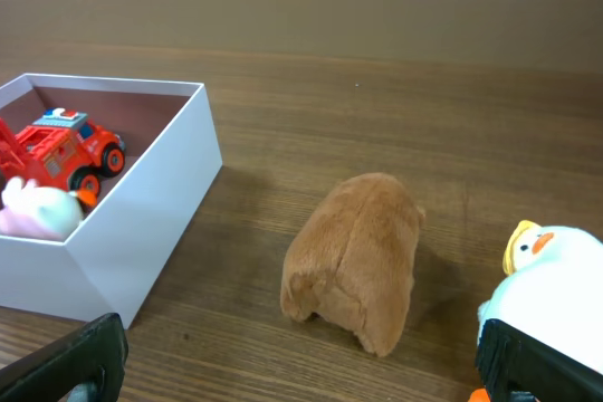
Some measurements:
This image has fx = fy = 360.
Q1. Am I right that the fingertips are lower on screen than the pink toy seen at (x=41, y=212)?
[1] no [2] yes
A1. 2

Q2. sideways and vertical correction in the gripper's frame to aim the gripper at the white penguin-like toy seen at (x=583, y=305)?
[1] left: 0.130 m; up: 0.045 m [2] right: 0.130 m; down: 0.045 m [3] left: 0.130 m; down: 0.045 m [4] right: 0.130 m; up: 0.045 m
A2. 2

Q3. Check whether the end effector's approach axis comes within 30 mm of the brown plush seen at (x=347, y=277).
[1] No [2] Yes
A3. 1

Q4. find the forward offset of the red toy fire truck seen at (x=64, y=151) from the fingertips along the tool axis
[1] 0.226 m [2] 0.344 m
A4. 1

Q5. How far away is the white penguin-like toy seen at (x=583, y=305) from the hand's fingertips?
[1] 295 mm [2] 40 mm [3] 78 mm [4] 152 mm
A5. 4

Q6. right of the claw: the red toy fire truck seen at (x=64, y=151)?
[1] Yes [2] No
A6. 2

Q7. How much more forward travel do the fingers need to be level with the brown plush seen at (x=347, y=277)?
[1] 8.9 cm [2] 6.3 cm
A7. 1

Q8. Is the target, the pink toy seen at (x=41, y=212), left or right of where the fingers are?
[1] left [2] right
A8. 1

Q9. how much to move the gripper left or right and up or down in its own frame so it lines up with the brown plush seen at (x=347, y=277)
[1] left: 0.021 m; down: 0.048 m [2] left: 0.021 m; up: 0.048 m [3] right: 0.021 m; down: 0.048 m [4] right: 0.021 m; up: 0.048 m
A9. 3

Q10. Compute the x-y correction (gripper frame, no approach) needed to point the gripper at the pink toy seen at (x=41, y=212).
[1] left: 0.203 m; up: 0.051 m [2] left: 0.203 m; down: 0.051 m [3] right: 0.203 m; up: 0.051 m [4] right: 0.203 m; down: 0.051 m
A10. 2

